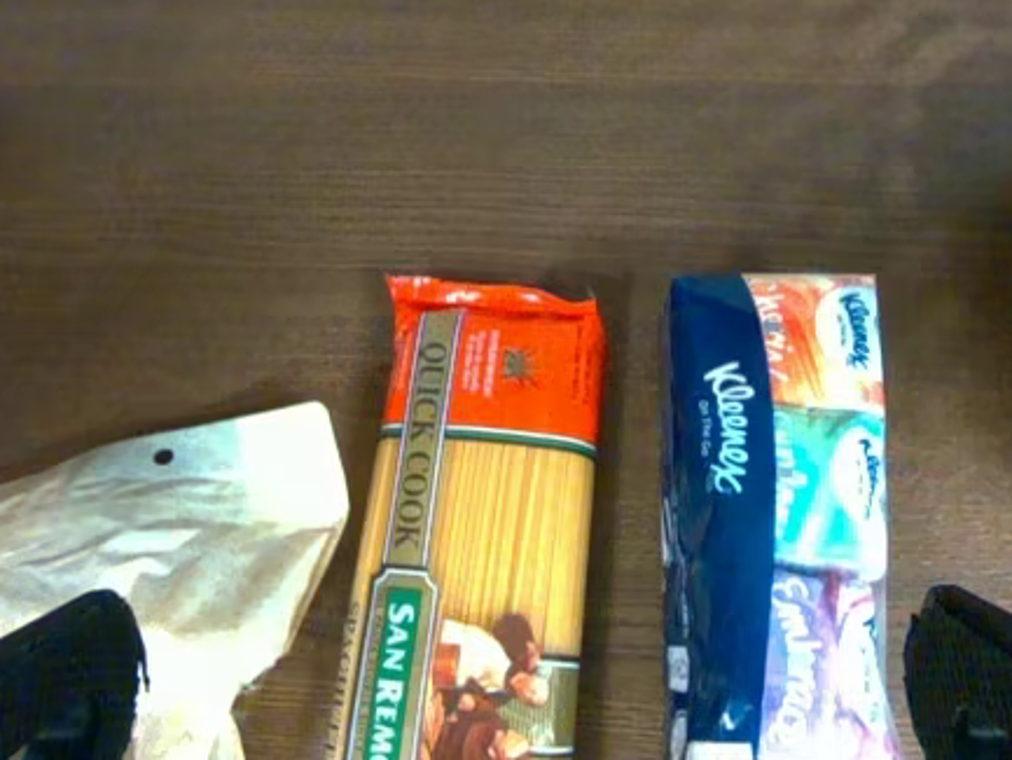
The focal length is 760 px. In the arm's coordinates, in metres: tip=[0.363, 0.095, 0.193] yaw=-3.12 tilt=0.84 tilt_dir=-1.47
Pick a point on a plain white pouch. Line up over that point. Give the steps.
Plain white pouch: at (188, 517)
Where the gripper would land: (584, 656)
Error right in the image ~ -0.151 m
Error up in the image ~ 0.047 m
Image right, in the arm's axes = (cos(yaw), sin(yaw)) = (cos(-3.12), sin(-3.12)) = (-1.000, -0.022)
Image up, in the arm's axes = (-sin(yaw), cos(yaw)) = (0.022, -1.000)
Move = error right * image right + error up * image up = -0.151 * (-1.000, -0.022) + 0.047 * (0.022, -1.000) = (0.152, -0.044) m
Goal = tip + move = (0.363, 0.095) + (0.152, -0.044) = (0.515, 0.051) m
Length of the move = sqrt(0.152**2 + (-0.044)**2) = 0.158 m
Lined up before moving (within 0.02 m)? 0.158 >= 0.02, so no
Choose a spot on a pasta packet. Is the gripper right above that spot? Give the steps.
Pasta packet: at (468, 588)
Where the gripper would land: (584, 656)
Error right in the image ~ -0.040 m
Error up in the image ~ 0.022 m
Image right, in the arm's axes = (cos(yaw), sin(yaw)) = (cos(-3.12), sin(-3.12)) = (-1.000, -0.022)
Image up, in the arm's axes = (-sin(yaw), cos(yaw)) = (0.022, -1.000)
Move = error right * image right + error up * image up = -0.040 * (-1.000, -0.022) + 0.022 * (0.022, -1.000) = (0.040, -0.021) m
Goal = tip + move = (0.363, 0.095) + (0.040, -0.021) = (0.403, 0.074) m
Length of the move = sqrt(0.040**2 + (-0.021)**2) = 0.045 m
Lined up (within 0.02 m)? 0.045 >= 0.02, so no
